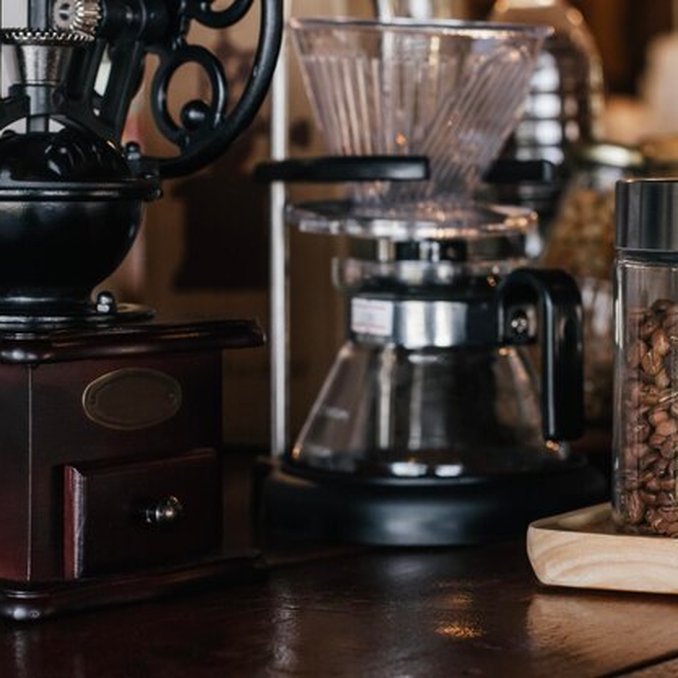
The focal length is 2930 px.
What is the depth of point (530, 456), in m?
1.374
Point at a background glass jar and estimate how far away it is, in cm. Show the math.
Position in the image: (594, 260)
Edge pixels: (594, 147), (604, 446)
Size in pixels = √((604 − 594)² + (446 − 147)²) = 299 px
Actual size ≈ 17.2 cm
Distance from the camera = focal length × actual size / size in pixels = 2930 × 17.2 / 299 = 168.5 cm
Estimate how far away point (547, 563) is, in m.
1.231
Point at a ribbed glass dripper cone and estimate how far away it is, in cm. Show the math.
Position in the image: (418, 98)
Edge pixels: (304, 78), (519, 114)
Size in pixels = √((519 − 304)² + (114 − 78)²) = 218 px
Actual size ≈ 10.3 cm
Distance from the camera = focal length × actual size / size in pixels = 2930 × 10.3 / 218 = 138.4 cm
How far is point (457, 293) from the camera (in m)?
1.362
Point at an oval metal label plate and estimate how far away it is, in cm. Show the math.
Position in the image: (132, 399)
Edge pixels: (83, 404), (181, 394)
Size in pixels = √((181 − 83)² + (404 − 394)²) = 99 px
Actual size ≈ 4.0 cm
Distance from the camera = focal length × actual size / size in pixels = 2930 × 4.0 / 99 = 118.4 cm
